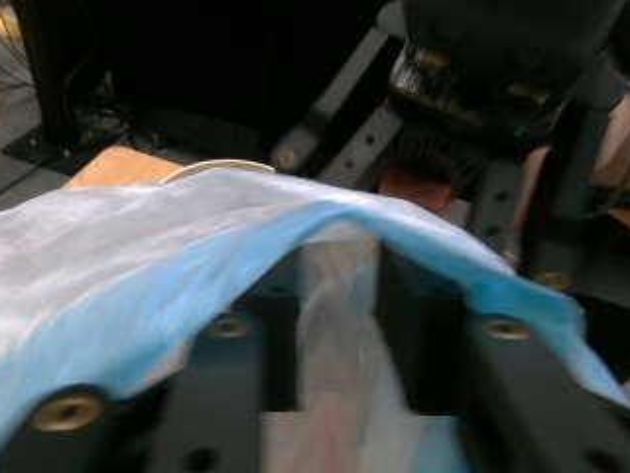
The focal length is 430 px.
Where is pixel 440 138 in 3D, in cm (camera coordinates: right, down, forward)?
(4.6, -3.6, 15.9)

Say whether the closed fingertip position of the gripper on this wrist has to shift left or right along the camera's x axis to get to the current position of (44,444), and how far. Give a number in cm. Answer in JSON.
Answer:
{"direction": "left", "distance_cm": 4.0}

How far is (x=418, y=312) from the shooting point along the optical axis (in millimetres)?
77

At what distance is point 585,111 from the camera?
0.467 feet

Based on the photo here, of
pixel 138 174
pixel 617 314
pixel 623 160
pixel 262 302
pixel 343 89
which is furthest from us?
pixel 138 174

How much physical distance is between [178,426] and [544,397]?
0.05m

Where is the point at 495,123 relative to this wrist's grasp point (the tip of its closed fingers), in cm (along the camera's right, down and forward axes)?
(5.4, -4.5, 2.9)

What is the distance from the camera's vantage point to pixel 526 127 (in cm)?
14.1

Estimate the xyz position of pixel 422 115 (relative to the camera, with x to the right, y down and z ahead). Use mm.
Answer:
(39, -44, 157)

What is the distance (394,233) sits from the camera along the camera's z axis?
0.307 ft

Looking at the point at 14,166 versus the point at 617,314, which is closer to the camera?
the point at 617,314

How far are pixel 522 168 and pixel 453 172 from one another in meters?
0.03

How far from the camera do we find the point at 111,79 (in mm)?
1616

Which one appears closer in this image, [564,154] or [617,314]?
[564,154]

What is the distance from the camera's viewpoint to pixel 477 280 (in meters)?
0.09

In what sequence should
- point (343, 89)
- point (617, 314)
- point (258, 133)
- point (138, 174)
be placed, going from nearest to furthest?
point (343, 89), point (617, 314), point (138, 174), point (258, 133)

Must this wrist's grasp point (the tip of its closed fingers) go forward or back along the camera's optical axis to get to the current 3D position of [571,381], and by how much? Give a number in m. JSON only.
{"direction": "back", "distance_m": 0.054}

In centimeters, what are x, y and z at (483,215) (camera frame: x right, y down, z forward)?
(5.4, -0.7, 13.8)

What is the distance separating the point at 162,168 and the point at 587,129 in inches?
23.12

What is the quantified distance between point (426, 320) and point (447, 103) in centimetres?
9.7

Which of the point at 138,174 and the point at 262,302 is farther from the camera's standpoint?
the point at 138,174

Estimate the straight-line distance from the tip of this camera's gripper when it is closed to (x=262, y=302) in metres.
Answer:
0.04

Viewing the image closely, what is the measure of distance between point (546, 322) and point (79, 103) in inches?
75.00

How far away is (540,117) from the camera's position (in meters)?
0.14

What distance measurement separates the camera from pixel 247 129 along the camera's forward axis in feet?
4.76

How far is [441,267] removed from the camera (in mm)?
88
